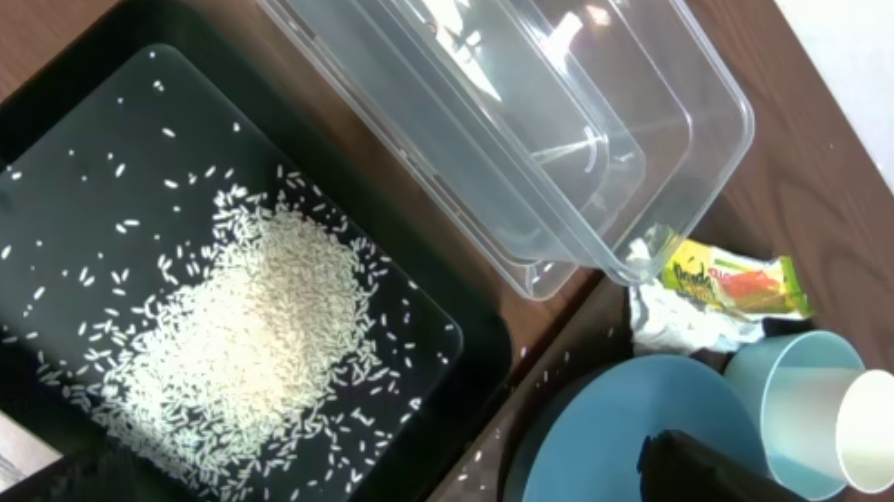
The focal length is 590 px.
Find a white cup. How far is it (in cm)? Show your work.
Position in the image: (836, 410)
Edge pixels: (835, 477), (840, 369)
Size in the image = √((840 - 835)² + (477 - 369)²) = 108 px
Real size ≈ 6.8 cm
Depth = focal length · real size / size in the image = 590 · 6.8 / 108 = 37.1 cm
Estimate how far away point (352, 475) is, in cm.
33.6
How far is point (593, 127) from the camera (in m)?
0.40
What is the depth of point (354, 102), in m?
0.34
